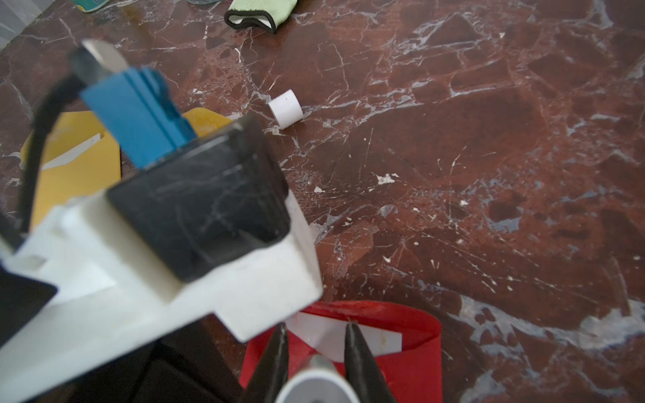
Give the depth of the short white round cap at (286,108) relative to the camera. Measured from the camera, the short white round cap at (286,108) is 18.7 cm away.
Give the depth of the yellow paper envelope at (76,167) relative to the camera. Measured from the camera, the yellow paper envelope at (76,167) is 23.8 cm away.
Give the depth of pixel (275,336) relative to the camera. Measured from the camera, pixel (275,336) is 8.4 cm away.
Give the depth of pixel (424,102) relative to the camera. Measured from the camera, pixel (424,102) is 18.8 cm away.
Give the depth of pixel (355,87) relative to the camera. Measured from the camera, pixel (355,87) is 20.9 cm away.
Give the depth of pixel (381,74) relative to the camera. Measured from the camera, pixel (381,74) is 20.8 cm away.
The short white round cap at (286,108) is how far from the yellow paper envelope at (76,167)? Between the yellow paper envelope at (76,167) and the short white round cap at (286,108), the distance is 23.5 cm.
